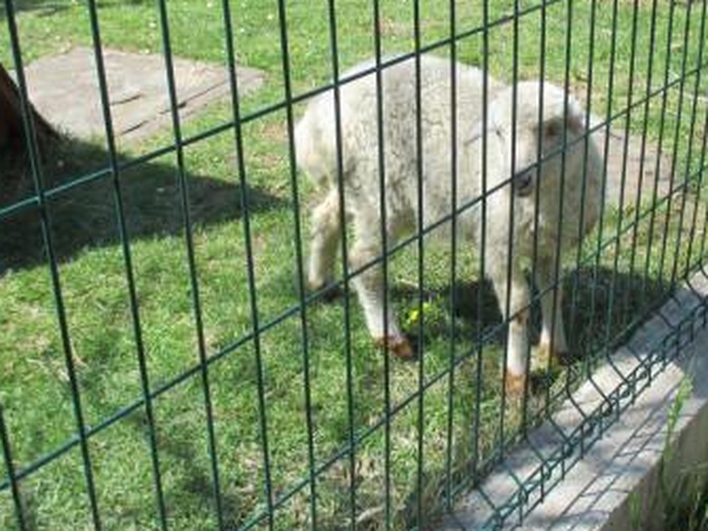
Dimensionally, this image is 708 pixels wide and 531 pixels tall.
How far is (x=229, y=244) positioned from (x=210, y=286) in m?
0.40

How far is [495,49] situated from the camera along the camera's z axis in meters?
7.08

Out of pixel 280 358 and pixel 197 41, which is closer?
pixel 280 358

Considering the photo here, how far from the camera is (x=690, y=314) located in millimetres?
3380

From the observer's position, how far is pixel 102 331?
159 inches

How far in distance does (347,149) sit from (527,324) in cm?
103

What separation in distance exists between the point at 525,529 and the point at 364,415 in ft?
3.16

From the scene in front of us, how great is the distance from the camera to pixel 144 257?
14.8ft

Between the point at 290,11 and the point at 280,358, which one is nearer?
the point at 280,358

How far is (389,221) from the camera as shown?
3.79 m

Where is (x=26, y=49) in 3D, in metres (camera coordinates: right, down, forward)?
(-2.39, -1.58, 7.71)

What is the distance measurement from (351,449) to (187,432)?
1.43 metres

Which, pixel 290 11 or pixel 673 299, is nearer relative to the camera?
pixel 673 299

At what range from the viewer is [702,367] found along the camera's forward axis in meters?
3.26

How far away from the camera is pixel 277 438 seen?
3412 millimetres

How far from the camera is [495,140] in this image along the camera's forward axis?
11.0ft

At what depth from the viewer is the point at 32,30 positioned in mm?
8082

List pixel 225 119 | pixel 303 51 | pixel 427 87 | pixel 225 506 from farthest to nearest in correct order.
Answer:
pixel 303 51, pixel 225 119, pixel 427 87, pixel 225 506

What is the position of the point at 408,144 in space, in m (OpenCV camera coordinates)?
(0.19, -0.42, 3.63)

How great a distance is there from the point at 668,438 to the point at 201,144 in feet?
11.6

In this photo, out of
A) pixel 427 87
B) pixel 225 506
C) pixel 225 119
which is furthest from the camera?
pixel 225 119

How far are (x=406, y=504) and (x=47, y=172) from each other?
3.31 metres

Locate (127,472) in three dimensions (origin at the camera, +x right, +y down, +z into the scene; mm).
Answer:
(-677, 619, 3249)
